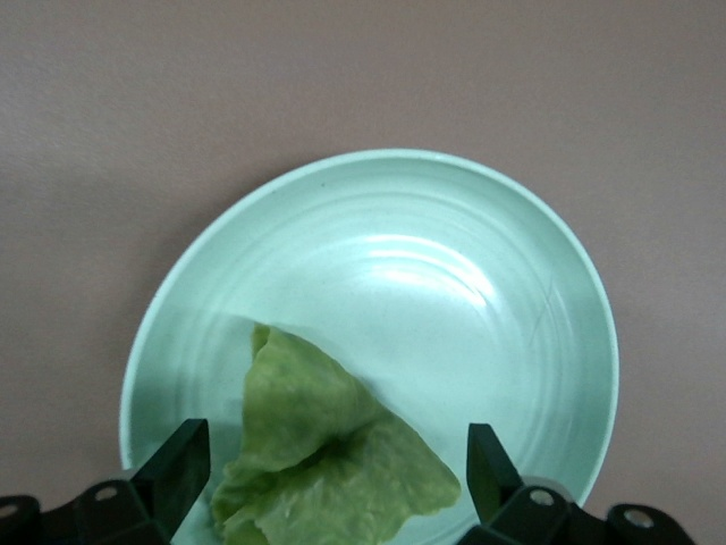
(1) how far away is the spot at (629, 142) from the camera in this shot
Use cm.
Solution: 21.0
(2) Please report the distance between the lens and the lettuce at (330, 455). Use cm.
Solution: 15.8
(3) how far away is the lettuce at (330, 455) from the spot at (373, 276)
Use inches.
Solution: 2.7
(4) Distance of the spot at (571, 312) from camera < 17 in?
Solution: yes
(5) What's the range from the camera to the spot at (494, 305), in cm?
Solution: 19.2
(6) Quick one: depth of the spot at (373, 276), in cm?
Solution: 17.8
